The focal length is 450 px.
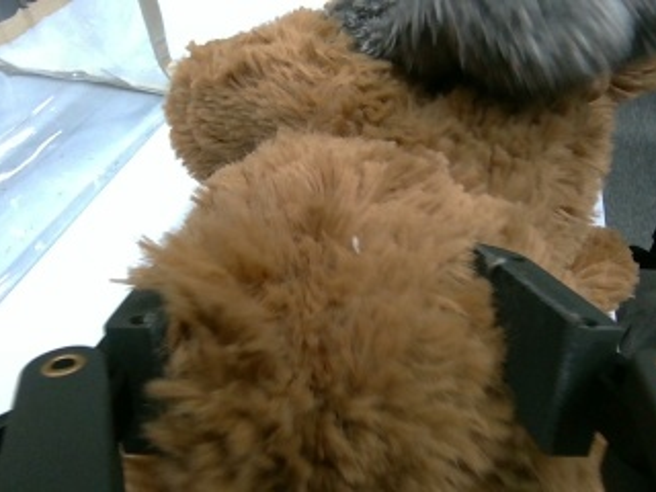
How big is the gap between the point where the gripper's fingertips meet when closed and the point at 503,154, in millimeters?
58

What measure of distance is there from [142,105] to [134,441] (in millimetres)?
313

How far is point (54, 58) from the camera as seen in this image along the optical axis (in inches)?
14.41

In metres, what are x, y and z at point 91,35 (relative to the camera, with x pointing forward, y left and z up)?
(0.391, 0.216, 0.192)

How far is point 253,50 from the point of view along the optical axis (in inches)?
5.41

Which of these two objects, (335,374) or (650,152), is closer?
(335,374)

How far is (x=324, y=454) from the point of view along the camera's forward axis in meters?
0.071

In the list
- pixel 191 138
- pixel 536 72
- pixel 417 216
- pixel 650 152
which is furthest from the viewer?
pixel 650 152

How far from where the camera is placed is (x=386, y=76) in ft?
0.422

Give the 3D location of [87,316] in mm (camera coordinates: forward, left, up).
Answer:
(215, 121, -36)

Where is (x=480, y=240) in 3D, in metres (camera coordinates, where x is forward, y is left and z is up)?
(0.098, -0.033, 0.001)

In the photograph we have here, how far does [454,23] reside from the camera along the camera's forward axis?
12.2 centimetres

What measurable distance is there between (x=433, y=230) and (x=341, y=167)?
0.023 m

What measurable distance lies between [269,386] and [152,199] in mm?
223

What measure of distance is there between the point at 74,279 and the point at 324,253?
0.200 meters

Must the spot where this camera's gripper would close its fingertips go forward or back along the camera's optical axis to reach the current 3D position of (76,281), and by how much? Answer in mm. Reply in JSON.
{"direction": "forward", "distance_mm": 115}

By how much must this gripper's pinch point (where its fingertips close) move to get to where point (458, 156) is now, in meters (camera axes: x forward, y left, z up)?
(0.008, -0.033, 0.031)

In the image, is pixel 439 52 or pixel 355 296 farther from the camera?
pixel 439 52

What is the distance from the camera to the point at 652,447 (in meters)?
0.056

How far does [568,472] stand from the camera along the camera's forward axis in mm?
80

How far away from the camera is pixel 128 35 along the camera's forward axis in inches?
15.35

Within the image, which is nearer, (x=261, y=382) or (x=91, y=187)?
(x=261, y=382)

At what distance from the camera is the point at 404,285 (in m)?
0.083

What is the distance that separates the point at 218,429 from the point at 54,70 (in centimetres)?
39.5

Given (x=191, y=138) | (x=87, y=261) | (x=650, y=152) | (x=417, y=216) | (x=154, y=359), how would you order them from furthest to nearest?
(x=650, y=152) → (x=87, y=261) → (x=191, y=138) → (x=417, y=216) → (x=154, y=359)

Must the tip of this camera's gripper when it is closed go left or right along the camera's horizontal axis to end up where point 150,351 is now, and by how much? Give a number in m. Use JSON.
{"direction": "left", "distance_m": 0.031}

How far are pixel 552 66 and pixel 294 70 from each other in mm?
69
